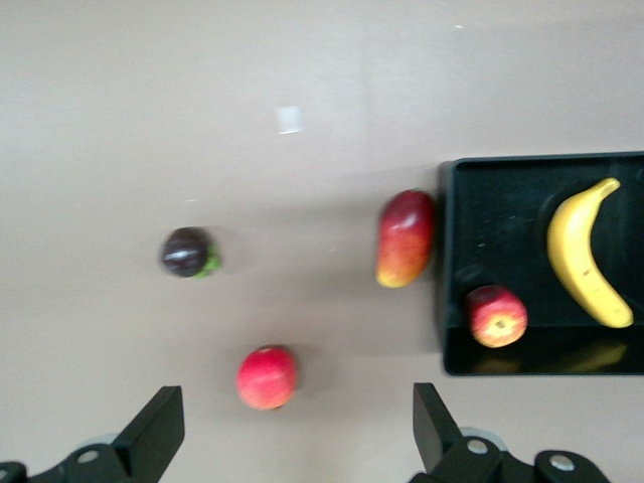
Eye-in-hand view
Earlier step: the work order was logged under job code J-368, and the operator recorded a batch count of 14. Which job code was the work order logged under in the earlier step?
Job code J-368.
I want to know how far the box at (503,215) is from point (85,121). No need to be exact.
~532 millimeters
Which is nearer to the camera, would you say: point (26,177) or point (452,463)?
Pretty sure it's point (452,463).
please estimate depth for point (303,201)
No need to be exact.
Approximately 490 millimeters.
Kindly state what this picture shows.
The picture shows a robot gripper's view of assorted fruit and a dark purple item on a pale surface, with a black tray holding part of the assortment.
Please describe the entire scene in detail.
Several pieces of produce are arranged on a pale, smooth surface, with some resting inside a black tray on the right and others lying outside it. A small dark purple item with a green stem end lies on the left, while reddish fruits lie nearer the middle. Two black gripper fingers extend into view from the bottom edge.
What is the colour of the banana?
The banana is yellow.
